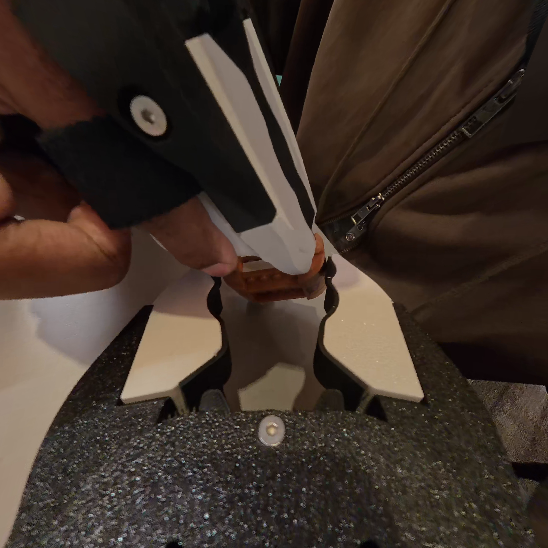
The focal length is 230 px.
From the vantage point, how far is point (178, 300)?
9.2 centimetres

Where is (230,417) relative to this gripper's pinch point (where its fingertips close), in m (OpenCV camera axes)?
(-0.009, 0.042, -0.092)

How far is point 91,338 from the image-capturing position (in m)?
0.142

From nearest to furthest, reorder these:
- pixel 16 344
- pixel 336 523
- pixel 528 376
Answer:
1. pixel 336 523
2. pixel 16 344
3. pixel 528 376

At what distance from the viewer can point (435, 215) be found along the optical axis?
17.5 cm

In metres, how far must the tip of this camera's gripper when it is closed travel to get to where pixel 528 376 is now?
0.214

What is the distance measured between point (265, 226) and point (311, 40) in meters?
0.261

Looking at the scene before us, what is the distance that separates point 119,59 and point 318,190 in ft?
0.728

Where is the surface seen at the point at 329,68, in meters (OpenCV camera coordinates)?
(0.043, -0.161, 0.181)

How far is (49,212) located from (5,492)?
0.126 m

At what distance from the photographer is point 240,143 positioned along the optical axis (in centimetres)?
5.3

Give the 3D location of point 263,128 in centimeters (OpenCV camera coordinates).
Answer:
(-0.3, -4.4, 6.9)

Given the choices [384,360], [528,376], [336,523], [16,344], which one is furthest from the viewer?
[528,376]

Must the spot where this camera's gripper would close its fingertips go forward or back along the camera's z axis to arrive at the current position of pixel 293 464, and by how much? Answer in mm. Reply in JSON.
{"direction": "back", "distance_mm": 99}

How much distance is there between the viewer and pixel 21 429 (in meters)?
0.113

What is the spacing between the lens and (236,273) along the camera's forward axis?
0.127m

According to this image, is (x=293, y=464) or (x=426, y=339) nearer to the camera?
(x=293, y=464)

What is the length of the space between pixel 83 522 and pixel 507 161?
22.9cm

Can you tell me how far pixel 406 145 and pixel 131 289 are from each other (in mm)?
229

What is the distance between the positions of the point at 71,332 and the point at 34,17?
159mm

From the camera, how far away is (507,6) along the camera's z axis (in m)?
0.123

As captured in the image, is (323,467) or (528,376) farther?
(528,376)

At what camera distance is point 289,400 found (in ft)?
0.504

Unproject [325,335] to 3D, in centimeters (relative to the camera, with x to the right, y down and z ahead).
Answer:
(1.7, 2.1, 7.7)

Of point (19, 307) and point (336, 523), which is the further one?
point (19, 307)

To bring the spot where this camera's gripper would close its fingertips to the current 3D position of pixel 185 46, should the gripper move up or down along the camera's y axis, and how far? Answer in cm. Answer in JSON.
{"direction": "up", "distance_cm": 3.1}

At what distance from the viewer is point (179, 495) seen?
41 mm
